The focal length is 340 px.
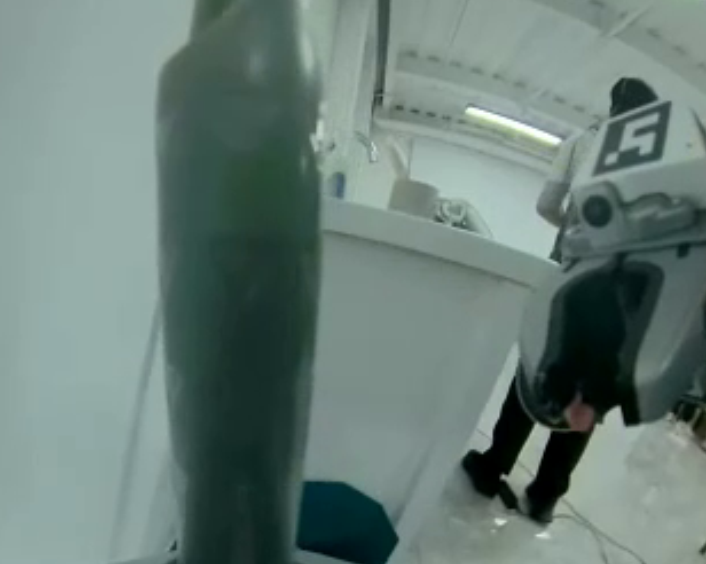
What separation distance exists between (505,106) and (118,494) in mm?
5256

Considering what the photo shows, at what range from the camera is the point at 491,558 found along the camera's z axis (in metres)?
0.893

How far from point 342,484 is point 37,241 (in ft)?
2.310

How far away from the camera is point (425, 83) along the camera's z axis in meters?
4.374

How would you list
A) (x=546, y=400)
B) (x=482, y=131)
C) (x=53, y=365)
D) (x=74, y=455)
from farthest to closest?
(x=482, y=131), (x=74, y=455), (x=53, y=365), (x=546, y=400)

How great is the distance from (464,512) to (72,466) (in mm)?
1259

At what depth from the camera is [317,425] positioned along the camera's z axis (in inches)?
25.99

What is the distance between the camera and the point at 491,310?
0.628 meters

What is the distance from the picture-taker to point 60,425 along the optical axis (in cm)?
20.7

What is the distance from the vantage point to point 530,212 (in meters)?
5.351

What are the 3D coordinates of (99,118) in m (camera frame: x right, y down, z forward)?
(-0.181, -0.142, 0.221)

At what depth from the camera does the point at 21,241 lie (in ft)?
0.532

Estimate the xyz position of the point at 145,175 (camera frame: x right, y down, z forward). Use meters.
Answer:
(-0.187, -0.113, 0.295)

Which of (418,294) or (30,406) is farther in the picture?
(418,294)

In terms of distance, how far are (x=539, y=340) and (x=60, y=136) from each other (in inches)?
12.25

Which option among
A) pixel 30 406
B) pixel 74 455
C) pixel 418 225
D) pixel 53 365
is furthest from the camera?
pixel 418 225

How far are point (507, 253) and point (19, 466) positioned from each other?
0.698 m

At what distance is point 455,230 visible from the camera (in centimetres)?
59.2

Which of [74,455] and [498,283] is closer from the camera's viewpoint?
[74,455]

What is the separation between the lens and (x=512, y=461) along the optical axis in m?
1.279

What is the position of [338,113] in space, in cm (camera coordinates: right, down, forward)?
(-5.3, -115.1, 241.7)

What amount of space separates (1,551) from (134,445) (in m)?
0.215

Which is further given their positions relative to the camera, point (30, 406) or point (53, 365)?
point (53, 365)
